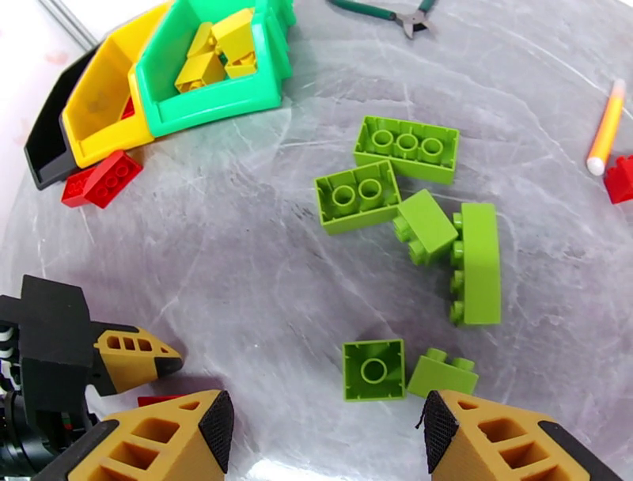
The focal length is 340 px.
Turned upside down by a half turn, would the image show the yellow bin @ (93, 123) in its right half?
yes
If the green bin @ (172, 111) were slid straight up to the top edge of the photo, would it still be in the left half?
yes
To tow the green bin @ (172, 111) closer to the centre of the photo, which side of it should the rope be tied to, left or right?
right
